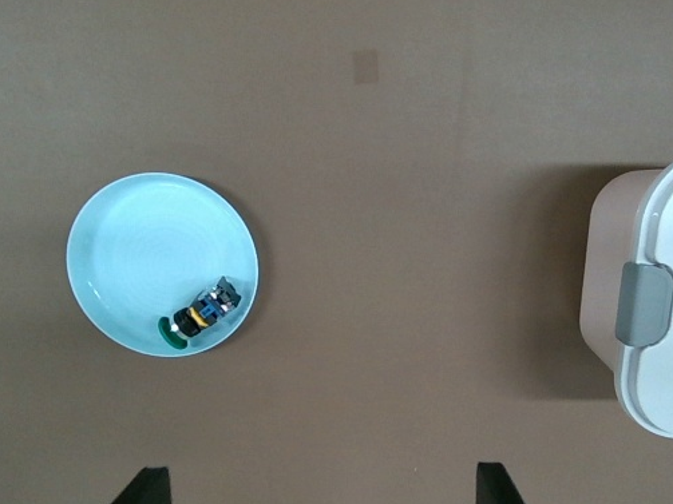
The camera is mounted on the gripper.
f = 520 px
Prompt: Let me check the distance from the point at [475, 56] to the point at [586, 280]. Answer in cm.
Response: Approximately 24.6 centimeters.

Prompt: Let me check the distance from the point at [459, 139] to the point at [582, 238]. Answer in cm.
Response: Approximately 16.5 centimeters.

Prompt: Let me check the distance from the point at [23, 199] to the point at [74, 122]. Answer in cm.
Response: Approximately 9.4 centimeters.

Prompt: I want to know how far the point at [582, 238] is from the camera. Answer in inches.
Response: Approximately 20.6 inches.

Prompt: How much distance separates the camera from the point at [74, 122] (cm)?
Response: Approximately 51.0 centimeters.

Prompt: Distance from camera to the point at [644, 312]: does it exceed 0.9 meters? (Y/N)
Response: N.

